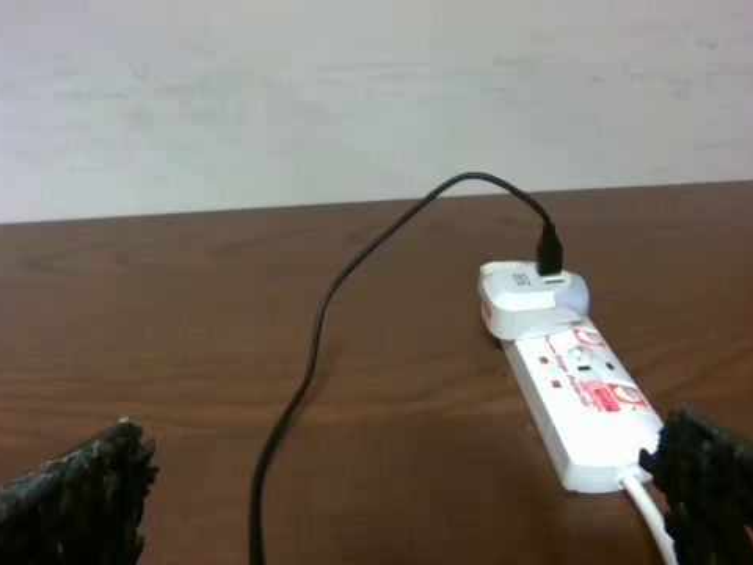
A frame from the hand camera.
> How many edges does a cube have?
Twelve edges
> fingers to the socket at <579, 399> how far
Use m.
0.235 meters.
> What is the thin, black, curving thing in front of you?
It is a black cable.
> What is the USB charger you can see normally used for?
It is used to charge or power electronic devices from mains electricity.
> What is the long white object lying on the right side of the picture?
A power strip
